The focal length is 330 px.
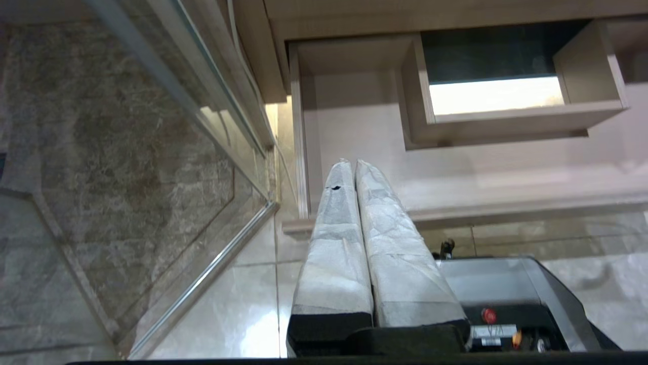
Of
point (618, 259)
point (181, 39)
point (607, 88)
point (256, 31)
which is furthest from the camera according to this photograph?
point (618, 259)

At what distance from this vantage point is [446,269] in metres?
0.65

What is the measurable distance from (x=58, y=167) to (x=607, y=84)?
1285mm

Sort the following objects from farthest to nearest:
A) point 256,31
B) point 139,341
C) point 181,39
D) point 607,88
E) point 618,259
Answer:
point 618,259, point 139,341, point 607,88, point 256,31, point 181,39

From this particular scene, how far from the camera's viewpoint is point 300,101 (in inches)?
24.14

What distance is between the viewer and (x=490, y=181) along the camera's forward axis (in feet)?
2.25

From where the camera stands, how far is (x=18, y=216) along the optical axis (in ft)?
2.73

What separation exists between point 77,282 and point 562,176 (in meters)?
1.16

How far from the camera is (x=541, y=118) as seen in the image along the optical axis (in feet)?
2.08

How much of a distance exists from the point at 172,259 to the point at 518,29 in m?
1.02

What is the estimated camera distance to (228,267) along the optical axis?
84.3 cm

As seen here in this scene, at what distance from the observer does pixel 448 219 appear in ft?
1.62

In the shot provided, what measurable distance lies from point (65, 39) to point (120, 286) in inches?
29.90

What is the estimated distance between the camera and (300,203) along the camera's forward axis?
1.847 ft

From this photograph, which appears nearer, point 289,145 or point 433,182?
point 433,182

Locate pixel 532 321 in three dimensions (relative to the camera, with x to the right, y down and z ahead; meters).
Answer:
(0.413, 0.260, 0.613)

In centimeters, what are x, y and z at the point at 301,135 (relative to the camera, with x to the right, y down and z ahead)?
(-2.9, -9.3, 60.1)

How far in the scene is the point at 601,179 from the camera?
2.275 feet

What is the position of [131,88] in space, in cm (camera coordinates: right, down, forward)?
(-53.6, -27.9, 94.7)

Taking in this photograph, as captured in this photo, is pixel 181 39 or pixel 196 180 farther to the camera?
pixel 196 180

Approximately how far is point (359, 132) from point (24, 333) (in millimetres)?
905

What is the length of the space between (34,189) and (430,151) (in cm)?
100.2

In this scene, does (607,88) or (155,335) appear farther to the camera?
(155,335)
